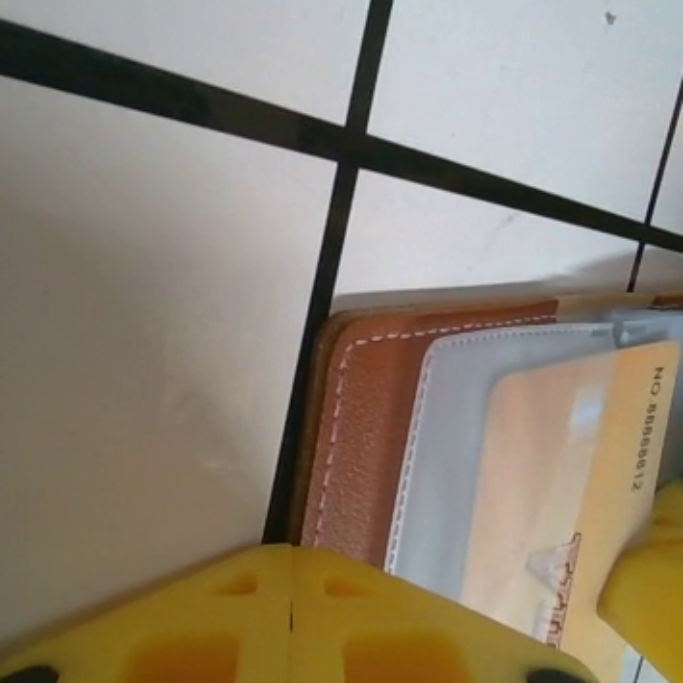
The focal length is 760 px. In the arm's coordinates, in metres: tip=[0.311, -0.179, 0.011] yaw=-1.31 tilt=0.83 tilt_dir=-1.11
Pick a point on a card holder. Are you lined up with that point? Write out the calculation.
Card holder: pixel (366, 418)
Where the gripper would land if lowered straight down: (278, 575)
Gap right in the picture ~ 0.011 m
Gap up in the picture ~ 0.020 m
Picture right, in the arm's axes = (cos(yaw), sin(yaw)) = (cos(-1.31), sin(-1.31)) = (0.258, -0.966)
Picture up, in the arm's axes = (-sin(yaw), cos(yaw)) = (0.966, 0.258)
Move = gap right * picture right + gap up * picture up = 0.011 * (0.258, -0.966) + 0.020 * (0.966, 0.258) = (0.022, -0.005) m
Target = tip + move = (0.311, -0.179) + (0.022, -0.005) = (0.333, -0.184) m
Distance to move = sqrt(0.022**2 + (-0.005)**2) = 0.023 m
Lined up (within 0.02 m)? 0.023 >= 0.02, so no
